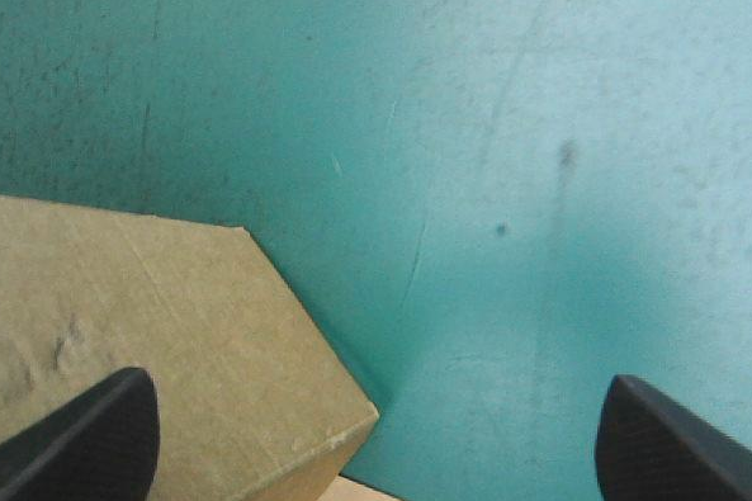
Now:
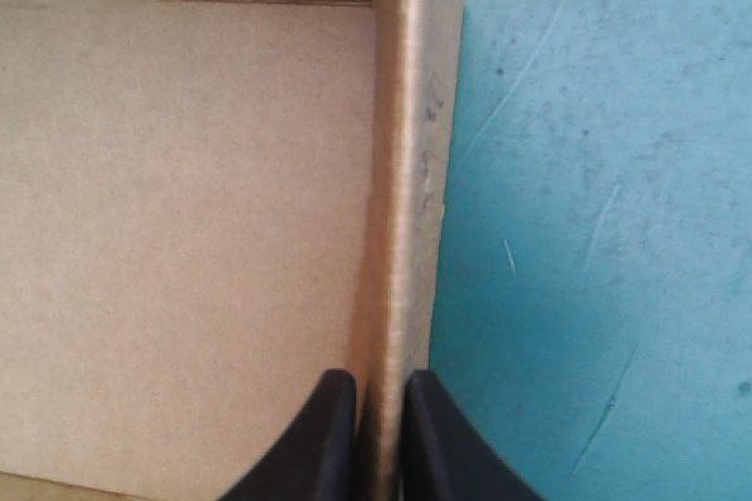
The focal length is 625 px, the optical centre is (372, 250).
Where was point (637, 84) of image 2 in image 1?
[396, 30]
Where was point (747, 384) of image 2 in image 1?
[503, 227]
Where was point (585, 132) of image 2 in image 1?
[370, 69]
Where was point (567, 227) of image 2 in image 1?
[369, 138]
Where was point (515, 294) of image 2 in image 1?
[344, 192]
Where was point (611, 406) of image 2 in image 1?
[417, 259]
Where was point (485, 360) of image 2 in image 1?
[332, 242]
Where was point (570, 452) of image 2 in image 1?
[396, 298]
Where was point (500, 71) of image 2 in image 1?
[311, 39]
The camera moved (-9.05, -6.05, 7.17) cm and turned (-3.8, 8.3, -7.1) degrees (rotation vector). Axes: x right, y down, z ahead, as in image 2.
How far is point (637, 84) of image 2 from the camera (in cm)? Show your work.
Same point in image 1: (396, 30)
Lens distortion: small
Corrected for the turn = (396, 30) rotated by (3.8, -8.3, 7.1) degrees = (335, -19)
Shift in x = 335 - 637 = -302 px
Pixels from centre = 335 - 372 = -37 px
Depth = (focal length * move right - pixels from centre * move ahead) / shift = (625 * (-9.05) - (-37) * 7.17) / (-302) = (-5656.25 - (-265.29)) / (-302) = -5390.96 / (-302) = 17.9 cm
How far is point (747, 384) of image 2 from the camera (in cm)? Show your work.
Same point in image 1: (503, 227)
Lens distortion: small
Corrected for the turn = (503, 227) rotated by (3.8, -8.3, 7.1) degrees = (415, 197)
Shift in x = 415 - 747 = -332 px
Pixels from centre = 415 - 372 = 43 px
Depth = (focal length * move right - pixels from centre * move ahead) / shift = (625 * (-9.05) - 43 * 7.17) / (-332) = (-5656.25 - 308.31) / (-332) = -5964.56 / (-332) = 18.0 cm
